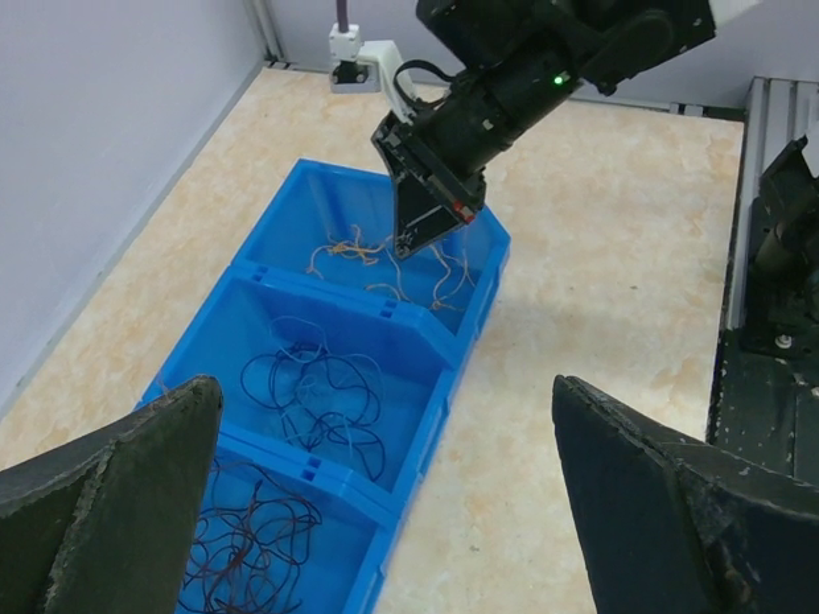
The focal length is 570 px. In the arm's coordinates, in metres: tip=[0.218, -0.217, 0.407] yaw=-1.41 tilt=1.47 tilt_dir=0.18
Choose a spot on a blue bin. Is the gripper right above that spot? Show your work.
Blue bin: pixel (291, 540)
Going straight down, the gripper lands at: (483, 604)
Offset right in the image ≈ -0.164 m
Offset up in the image ≈ 0.054 m
Image right, in the arm's axes = (cos(yaw), sin(yaw)) = (cos(-1.41), sin(-1.41)) = (0.160, -0.987)
Image up, in the arm's axes = (-sin(yaw), cos(yaw)) = (0.987, 0.160)
Move = offset right × image right + offset up × image up = -0.164 × (0.160, -0.987) + 0.054 × (0.987, 0.160) = (0.027, 0.171) m
Goal = tip + move = (0.218, -0.217) + (0.027, 0.171) = (0.245, -0.046) m
Distance to move = √(0.027² + 0.171²) = 0.173 m
Lined up (within 0.02 m)? 0.173 ≥ 0.02, so no
